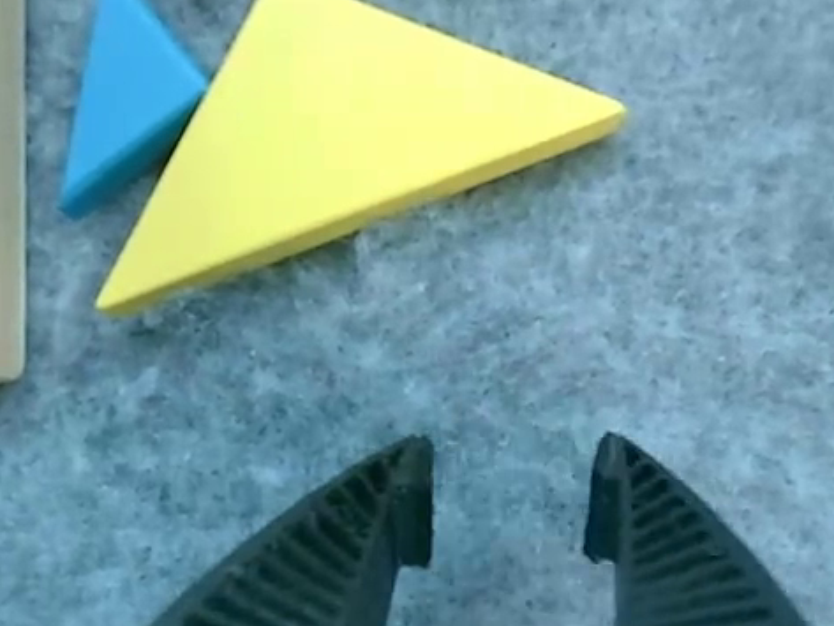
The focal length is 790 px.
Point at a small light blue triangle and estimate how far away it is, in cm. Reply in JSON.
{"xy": [129, 83], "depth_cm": 13.8}
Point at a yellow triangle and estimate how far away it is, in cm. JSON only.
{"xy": [341, 119], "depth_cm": 13.3}
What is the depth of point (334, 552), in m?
0.097
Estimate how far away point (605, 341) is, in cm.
13.5
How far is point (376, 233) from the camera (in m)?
0.141
